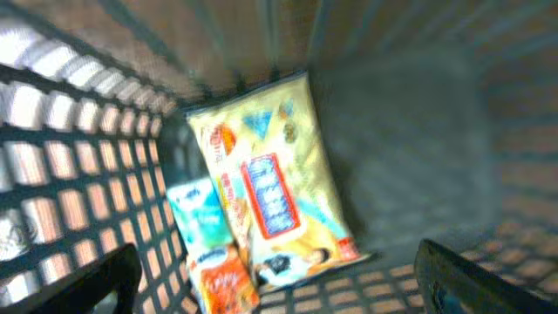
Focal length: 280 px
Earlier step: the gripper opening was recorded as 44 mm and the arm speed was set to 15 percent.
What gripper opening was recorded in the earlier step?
The recorded gripper opening was 44 mm.
Which is closer to the camera if you compare pixel (117, 17) and the point seen at (271, 174)? Tell me briefly.
Going with pixel (117, 17).
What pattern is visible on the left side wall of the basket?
A grid of holes
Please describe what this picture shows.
A blurry view into a dark basket with perforated sides shows a pale packet with colourful markings beside a smaller teal, white and orange item, with dark gripper tips at the lower edge.
